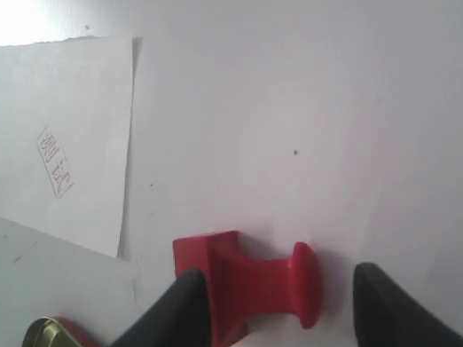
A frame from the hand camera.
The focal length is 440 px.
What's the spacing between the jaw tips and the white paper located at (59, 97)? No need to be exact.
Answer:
18 centimeters
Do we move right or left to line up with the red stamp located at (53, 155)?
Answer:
left
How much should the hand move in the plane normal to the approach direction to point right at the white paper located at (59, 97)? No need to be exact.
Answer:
left by 11 centimeters and up by 4 centimeters
